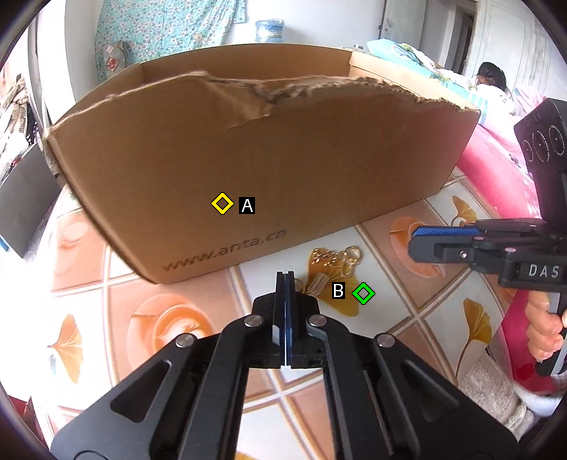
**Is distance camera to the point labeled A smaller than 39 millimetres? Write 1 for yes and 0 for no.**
0

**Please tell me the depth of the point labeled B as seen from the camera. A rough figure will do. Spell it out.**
One hundred thirty-three millimetres.

